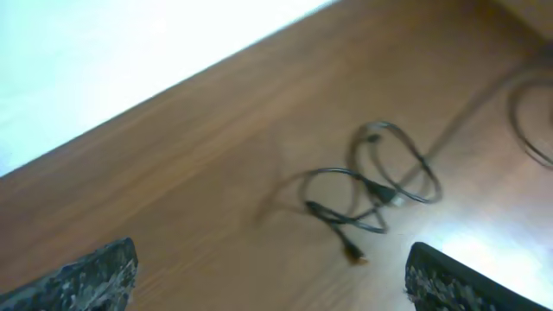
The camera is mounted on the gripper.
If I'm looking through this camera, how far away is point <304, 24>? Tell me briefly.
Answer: Its depth is about 57.6 cm.
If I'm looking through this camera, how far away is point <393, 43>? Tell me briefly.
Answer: Its depth is about 59.7 cm.
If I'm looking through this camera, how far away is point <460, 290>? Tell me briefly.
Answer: Its depth is about 7.1 cm.
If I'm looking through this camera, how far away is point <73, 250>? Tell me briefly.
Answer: Its depth is about 36.0 cm.
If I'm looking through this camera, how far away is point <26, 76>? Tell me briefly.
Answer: Its depth is about 30.0 cm.
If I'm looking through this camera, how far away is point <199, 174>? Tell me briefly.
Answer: Its depth is about 42.4 cm.
